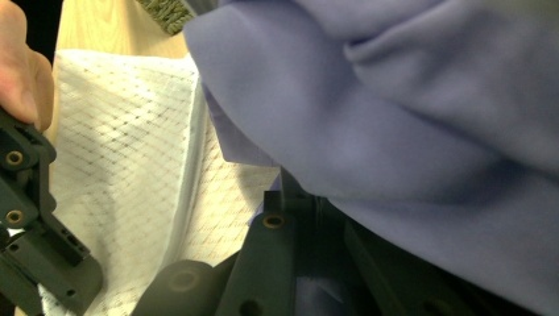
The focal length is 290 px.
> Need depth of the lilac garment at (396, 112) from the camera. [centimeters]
5.7 cm
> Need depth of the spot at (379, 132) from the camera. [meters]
0.057 m
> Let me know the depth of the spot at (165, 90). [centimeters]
16.8 cm
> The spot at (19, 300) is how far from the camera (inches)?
4.4 in
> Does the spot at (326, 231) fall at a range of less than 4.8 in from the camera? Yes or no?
yes
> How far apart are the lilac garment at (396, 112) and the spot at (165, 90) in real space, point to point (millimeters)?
146 mm
